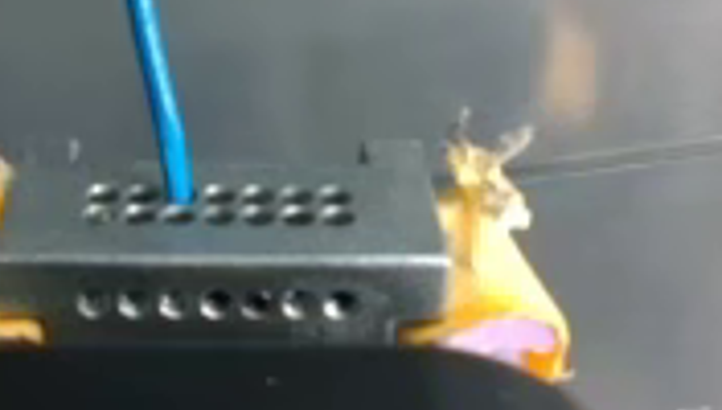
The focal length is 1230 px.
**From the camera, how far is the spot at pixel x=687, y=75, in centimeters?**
Around 23.3 centimeters.

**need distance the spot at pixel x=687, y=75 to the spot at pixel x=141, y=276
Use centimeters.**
I'd say 15.0 centimeters.

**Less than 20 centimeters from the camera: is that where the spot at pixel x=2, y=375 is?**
Yes

